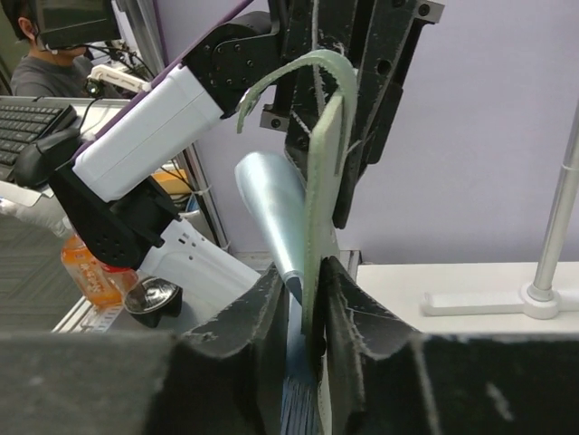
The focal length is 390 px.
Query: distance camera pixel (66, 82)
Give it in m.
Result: approx. 1.34 meters
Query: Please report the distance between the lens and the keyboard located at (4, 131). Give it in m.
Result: approx. 0.64 meters
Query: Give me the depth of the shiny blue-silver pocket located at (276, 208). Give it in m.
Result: approx. 0.15 meters
